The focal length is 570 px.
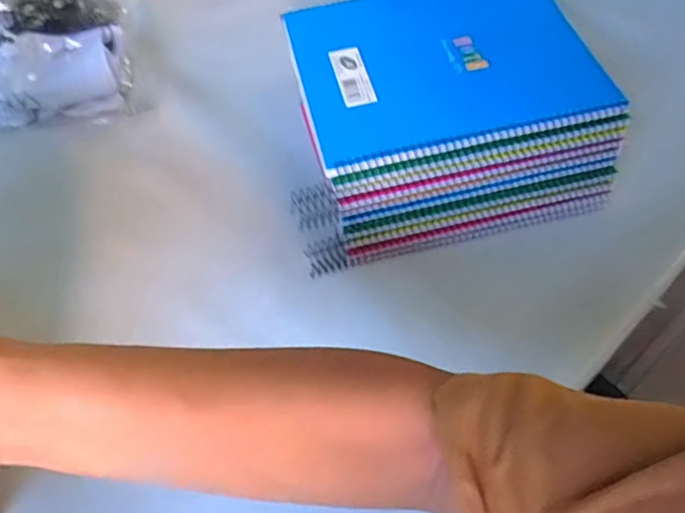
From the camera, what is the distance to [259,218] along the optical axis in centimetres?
54.6

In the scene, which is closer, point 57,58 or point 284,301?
point 284,301

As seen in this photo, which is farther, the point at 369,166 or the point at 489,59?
the point at 489,59

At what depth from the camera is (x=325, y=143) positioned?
452 millimetres

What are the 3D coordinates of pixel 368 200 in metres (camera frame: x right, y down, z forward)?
(0.021, -0.046, 0.466)

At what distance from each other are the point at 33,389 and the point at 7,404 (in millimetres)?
11

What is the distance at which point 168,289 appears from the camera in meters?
0.532

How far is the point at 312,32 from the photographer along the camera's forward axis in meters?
0.519

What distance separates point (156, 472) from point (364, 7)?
1.524ft

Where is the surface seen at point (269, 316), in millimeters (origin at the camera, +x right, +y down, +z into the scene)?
(-67, 54, 524)

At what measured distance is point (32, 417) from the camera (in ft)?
0.736

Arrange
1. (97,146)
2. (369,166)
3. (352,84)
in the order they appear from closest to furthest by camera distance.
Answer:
(369,166)
(352,84)
(97,146)

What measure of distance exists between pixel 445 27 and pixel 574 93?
135 mm

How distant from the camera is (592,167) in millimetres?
494

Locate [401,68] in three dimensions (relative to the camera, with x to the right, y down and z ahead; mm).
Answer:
(51, -163, 491)

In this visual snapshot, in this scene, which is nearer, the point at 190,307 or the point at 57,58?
the point at 190,307

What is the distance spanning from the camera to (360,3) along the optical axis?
55.6 centimetres

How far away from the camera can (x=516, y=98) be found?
46.2cm

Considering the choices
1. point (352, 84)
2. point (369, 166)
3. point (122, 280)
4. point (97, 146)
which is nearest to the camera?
point (369, 166)

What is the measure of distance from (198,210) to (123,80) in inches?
7.76

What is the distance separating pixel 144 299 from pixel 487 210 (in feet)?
1.052

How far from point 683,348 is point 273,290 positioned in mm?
1045

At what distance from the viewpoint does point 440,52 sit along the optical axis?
501 mm
